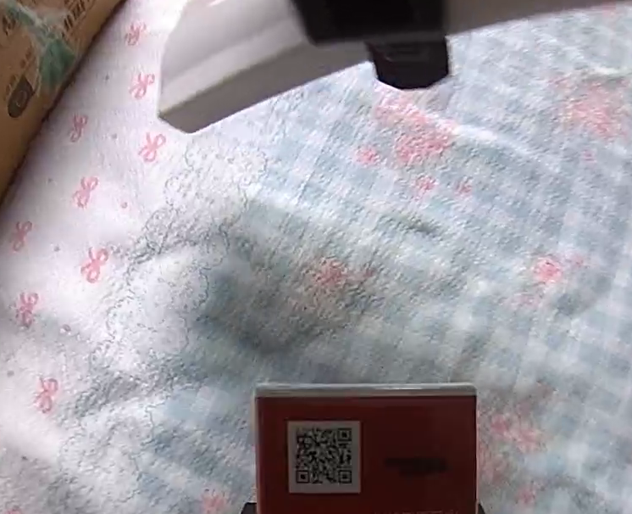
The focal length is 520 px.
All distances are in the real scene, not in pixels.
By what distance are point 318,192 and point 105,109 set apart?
109mm

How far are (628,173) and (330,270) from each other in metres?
0.157

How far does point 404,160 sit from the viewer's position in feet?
0.716

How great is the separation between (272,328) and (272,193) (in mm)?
56

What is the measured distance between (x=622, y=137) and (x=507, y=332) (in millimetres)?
127

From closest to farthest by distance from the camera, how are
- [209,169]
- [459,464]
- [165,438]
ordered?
[459,464] < [165,438] < [209,169]

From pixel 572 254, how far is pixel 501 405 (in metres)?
0.075

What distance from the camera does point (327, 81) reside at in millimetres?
226

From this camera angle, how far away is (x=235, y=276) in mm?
203

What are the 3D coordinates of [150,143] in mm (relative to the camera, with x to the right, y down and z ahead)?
(-73, -52, 221)

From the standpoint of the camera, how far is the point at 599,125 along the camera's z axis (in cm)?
23.2

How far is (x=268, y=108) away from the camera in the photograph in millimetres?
226

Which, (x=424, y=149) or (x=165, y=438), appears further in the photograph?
(x=424, y=149)

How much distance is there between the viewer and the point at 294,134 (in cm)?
22.2

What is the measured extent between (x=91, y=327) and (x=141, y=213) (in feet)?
0.168

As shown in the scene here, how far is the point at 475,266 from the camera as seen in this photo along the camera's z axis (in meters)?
0.207

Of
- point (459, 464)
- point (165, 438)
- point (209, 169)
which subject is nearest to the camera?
point (459, 464)

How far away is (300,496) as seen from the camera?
85mm

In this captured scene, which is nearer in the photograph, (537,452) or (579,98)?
(537,452)

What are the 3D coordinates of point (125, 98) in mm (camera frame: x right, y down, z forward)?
(-88, -77, 227)

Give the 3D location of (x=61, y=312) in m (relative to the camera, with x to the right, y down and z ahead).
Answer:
(-0.106, 0.018, 0.199)

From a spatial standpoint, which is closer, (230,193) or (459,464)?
(459,464)

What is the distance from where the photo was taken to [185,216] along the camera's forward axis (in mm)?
212
